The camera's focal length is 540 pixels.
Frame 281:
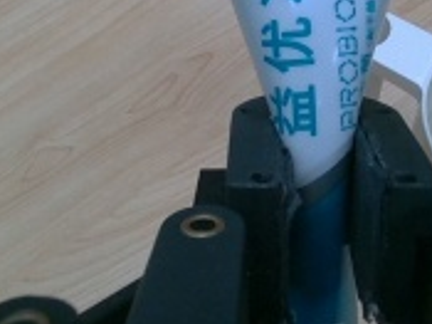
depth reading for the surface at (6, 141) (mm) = 322
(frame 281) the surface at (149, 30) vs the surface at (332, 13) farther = surface at (149, 30)
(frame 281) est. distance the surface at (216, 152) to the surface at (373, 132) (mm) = 211
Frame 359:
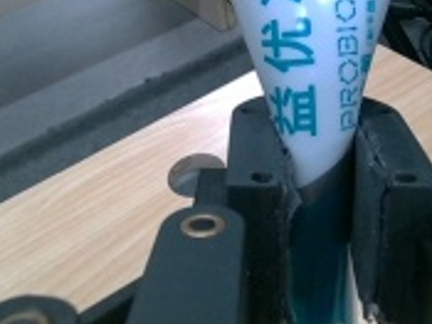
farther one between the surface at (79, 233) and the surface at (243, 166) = surface at (79, 233)
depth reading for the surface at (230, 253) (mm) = 67
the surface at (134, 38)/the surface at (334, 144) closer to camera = surface at (334, 144)
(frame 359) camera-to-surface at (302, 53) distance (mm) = 81
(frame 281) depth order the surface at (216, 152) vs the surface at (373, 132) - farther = surface at (216, 152)
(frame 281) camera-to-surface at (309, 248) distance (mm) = 94
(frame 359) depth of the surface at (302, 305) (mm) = 97
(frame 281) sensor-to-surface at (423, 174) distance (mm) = 77
